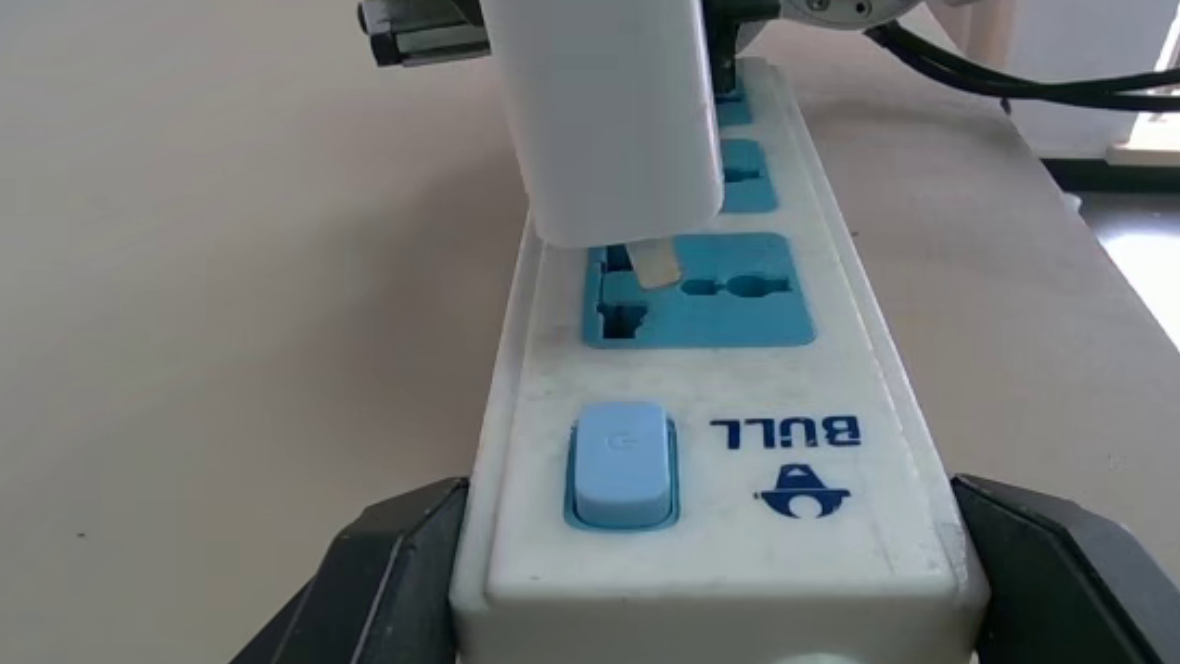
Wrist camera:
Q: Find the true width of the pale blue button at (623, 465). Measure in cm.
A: 1.2 centimetres
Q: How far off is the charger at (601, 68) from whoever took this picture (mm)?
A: 89 millimetres
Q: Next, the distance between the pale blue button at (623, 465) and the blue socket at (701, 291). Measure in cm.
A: 4.9 centimetres
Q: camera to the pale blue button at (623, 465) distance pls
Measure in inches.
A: 3.9 inches
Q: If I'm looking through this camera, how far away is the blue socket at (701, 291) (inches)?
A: 5.4 inches
